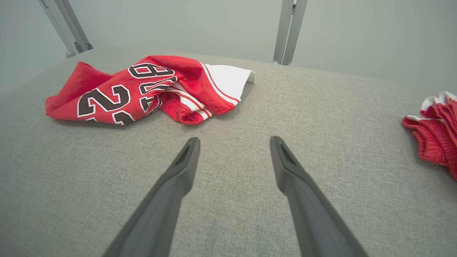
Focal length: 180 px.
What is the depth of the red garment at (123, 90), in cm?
29.1
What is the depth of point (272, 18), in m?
0.618
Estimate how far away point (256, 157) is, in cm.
23.4
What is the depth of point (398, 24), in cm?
52.1
